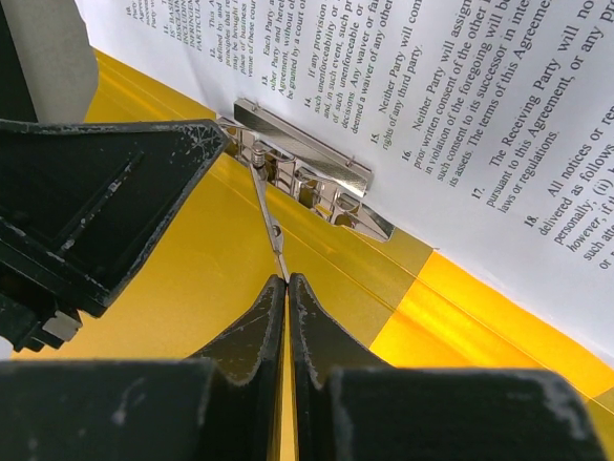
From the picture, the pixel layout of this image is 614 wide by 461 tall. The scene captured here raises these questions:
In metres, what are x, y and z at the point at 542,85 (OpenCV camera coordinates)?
(0.061, -0.038, 0.107)

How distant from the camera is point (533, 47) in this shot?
10.5 centimetres

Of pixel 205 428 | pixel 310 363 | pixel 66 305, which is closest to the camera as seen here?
pixel 205 428

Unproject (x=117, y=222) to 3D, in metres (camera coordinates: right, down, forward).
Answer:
(-0.070, -0.003, 0.150)

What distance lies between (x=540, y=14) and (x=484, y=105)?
0.084 feet

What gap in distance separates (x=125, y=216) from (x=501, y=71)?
0.133 metres

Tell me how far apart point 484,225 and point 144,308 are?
223mm

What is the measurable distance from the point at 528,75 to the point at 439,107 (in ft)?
0.085

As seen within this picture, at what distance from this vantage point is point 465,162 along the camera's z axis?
0.425 ft

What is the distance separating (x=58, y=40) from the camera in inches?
10.26

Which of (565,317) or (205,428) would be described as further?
(565,317)

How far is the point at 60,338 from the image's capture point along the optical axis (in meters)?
0.127

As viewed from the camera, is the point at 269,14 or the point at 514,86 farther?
the point at 269,14

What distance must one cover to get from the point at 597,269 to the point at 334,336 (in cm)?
8.4

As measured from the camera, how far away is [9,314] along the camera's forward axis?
0.119 m

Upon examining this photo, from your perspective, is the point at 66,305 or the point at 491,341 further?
the point at 491,341

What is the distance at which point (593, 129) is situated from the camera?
0.105 m

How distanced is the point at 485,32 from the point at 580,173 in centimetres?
4.6

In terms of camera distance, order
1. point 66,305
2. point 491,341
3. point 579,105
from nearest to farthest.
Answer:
point 579,105 → point 66,305 → point 491,341

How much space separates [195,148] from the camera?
0.551ft

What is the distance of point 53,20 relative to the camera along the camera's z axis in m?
0.254

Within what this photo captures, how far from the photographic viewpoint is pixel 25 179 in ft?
0.432

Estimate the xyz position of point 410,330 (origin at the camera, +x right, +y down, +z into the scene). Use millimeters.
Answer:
(45, 43, 178)
